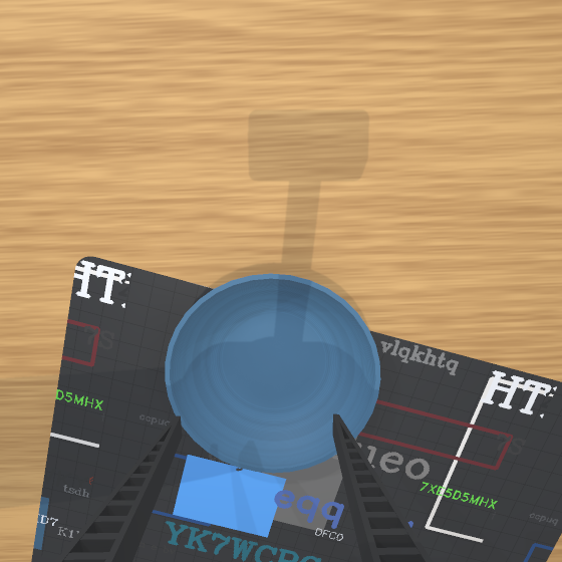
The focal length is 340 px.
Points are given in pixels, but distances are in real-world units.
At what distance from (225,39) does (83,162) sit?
0.115m

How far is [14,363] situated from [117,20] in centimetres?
23.8

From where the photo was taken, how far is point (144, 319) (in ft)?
0.772

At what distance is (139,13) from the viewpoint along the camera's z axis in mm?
198

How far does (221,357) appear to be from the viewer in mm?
235

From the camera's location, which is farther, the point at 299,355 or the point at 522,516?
the point at 522,516

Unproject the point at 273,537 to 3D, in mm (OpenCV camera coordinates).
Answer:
(-6, 205, 270)

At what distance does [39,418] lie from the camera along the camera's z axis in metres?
0.253

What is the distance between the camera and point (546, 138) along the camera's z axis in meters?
0.208

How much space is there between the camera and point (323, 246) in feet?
0.733

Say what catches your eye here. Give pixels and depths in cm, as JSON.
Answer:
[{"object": "bowl", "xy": [271, 372], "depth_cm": 23.7}]

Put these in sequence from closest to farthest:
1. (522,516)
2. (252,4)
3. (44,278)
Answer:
1. (252,4)
2. (44,278)
3. (522,516)

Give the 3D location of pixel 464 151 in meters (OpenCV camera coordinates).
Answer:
(0.114, -0.081, 0.210)

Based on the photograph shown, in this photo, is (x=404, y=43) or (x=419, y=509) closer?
(x=404, y=43)

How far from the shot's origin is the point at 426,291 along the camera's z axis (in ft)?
0.749

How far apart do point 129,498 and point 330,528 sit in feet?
0.660

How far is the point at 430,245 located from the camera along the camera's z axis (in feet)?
0.729

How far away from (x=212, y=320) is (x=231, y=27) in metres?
0.177
